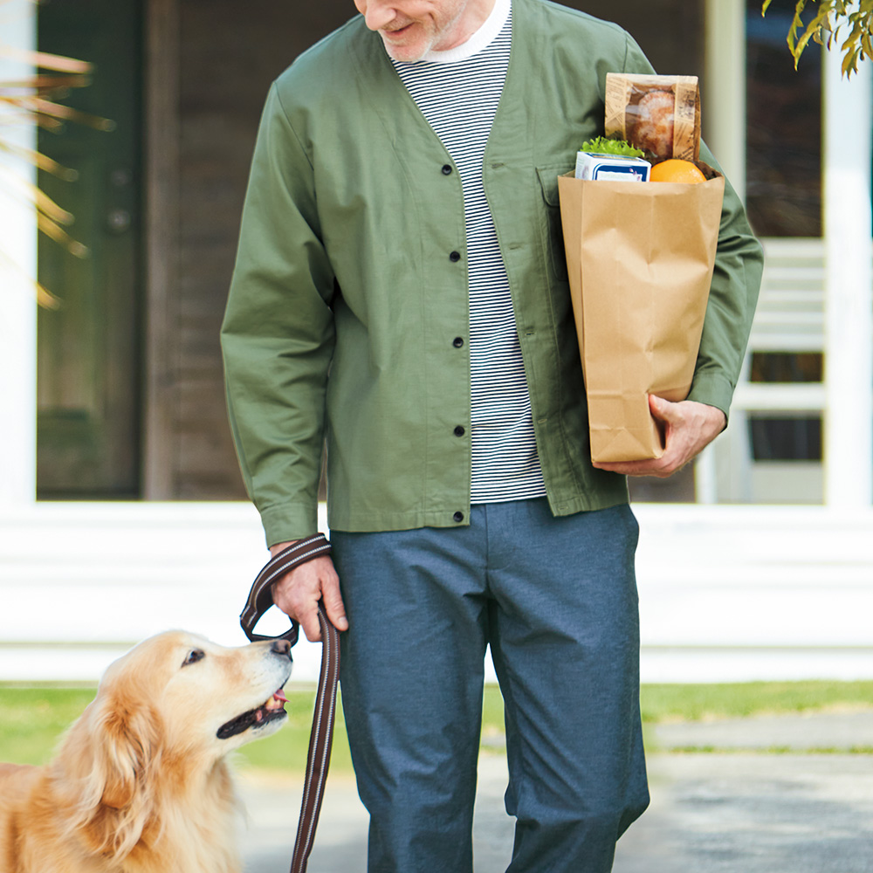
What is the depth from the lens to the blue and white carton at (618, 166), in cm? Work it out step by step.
Opposite edges: (576, 164), (650, 172)
True size across the view ≈ 9.6 cm
Size in pixels = √((650 − 576)² + (172 − 164)²) = 74 px
Focal length ≈ 3430 px
Depth = focal length × true size ÷ size in pixels = 3430 × 9.6 ÷ 74 = 445.0 cm
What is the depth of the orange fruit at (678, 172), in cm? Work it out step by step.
Opposite edges: (650, 173), (704, 176)
True size across the view ≈ 7.1 cm
Size in pixels = √((704 − 650)² + (176 − 173)²) = 54 px
Depth = focal length × true size ÷ size in pixels = 3430 × 7.1 ÷ 54 = 451.0 cm
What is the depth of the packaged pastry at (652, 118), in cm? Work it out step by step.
Opposite edges: (605, 118), (700, 118)
True size across the view ≈ 12.5 cm
Size in pixels = 700 − 605 = 95 px
Depth = focal length × true size ÷ size in pixels = 3430 × 12.5 ÷ 95 = 451.3 cm
